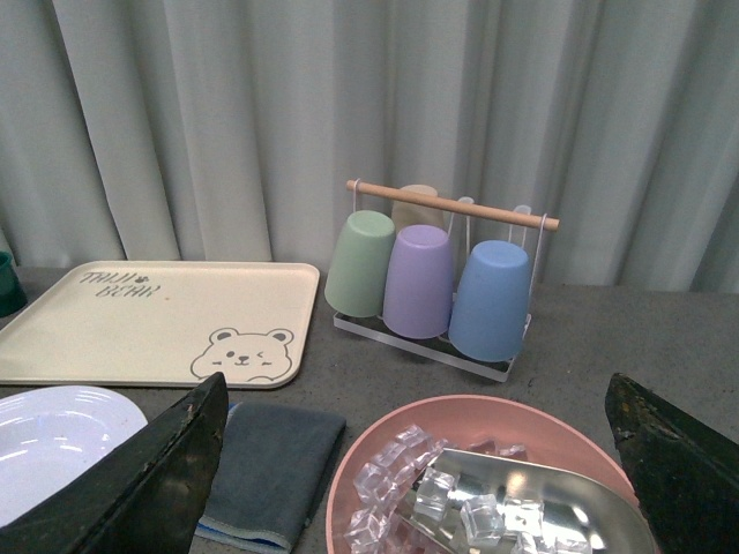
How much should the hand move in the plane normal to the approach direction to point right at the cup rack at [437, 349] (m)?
Right by 0.070 meters, then down by 0.269 meters.
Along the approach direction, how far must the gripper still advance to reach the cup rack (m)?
0.354 meters.
